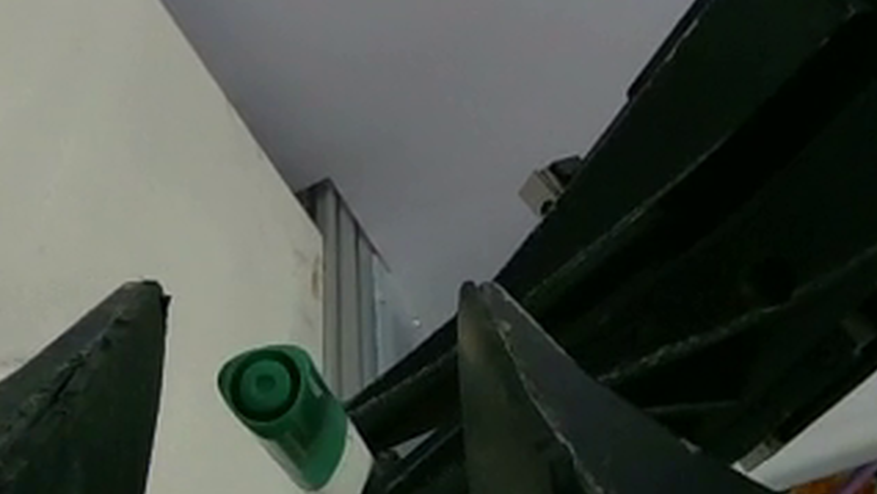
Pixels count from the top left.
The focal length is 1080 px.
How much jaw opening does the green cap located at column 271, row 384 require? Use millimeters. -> I'd say 11 mm.
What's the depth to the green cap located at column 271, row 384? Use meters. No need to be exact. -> It's 0.14 m away.
